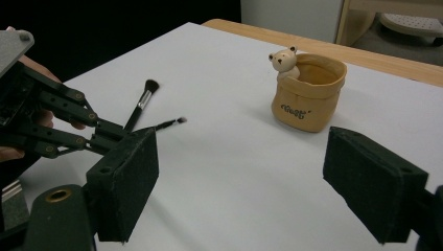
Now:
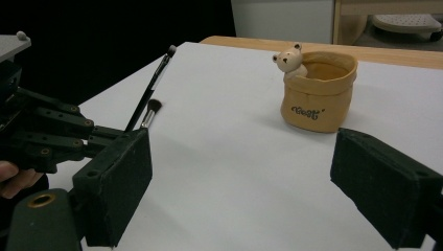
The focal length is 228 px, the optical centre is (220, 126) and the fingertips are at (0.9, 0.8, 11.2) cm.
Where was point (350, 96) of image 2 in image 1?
[336, 102]
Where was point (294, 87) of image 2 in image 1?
[285, 87]
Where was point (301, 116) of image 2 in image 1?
[289, 114]
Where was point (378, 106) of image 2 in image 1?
[362, 111]
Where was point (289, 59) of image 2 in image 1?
[284, 60]
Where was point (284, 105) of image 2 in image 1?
[275, 102]
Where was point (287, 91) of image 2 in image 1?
[279, 90]
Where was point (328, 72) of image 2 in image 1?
[320, 75]
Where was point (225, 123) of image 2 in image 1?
[218, 112]
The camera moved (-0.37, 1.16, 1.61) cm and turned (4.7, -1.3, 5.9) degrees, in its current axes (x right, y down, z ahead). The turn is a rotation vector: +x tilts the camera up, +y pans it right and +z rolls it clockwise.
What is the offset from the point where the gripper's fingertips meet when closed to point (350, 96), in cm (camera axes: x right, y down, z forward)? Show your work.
Match in image 1: (336, 102)
Lens distortion: small
With the camera's turn undone = (336, 102) rotated by (-4.7, 1.3, -5.9) degrees = (340, 108)
Parallax in y = 108 − 96 = 12 px
Pixels from centre = 108 − 126 = -18 px
Depth = (focal length × move down − pixels from centre × move ahead) ÷ parallax = (228 × 1.16 − (-18) × 1.61) ÷ 12 = (264.48 − (-28.98)) ÷ 12 = 293.46 ÷ 12 = 24.5 cm
Right of the camera ≈ 14.2 cm
Down from the camera ≈ -3.2 cm
From the fingertips = (right, down, depth) − fingertips = (14.2, -3.2, 24.5) − (0.9, 0.8, 11.2) = (13.3, -4.0, 13.3) cm
Between the fingers? no
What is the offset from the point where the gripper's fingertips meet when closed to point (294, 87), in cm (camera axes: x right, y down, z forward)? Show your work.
Match in image 1: (285, 87)
Lens distortion: small, but the shift is too small to rely on once the turn is undone
Estimated depth ≈ 25.7 cm
Right of the camera = (x − centre x) × depth ÷ focal length = (294 − 220) × 25.7 ÷ 228 = 8.3 cm
Down from the camera = (y − centre y) × depth ÷ focal length = (87 − 126) × 25.7 ÷ 228 = -4.4 cm
From the fingertips = (right, down, depth) − fingertips = (8.3, -4.4, 25.7) − (0.9, 0.8, 11.2) = (7.4, -5.2, 14.5) cm
Between the fingers? no
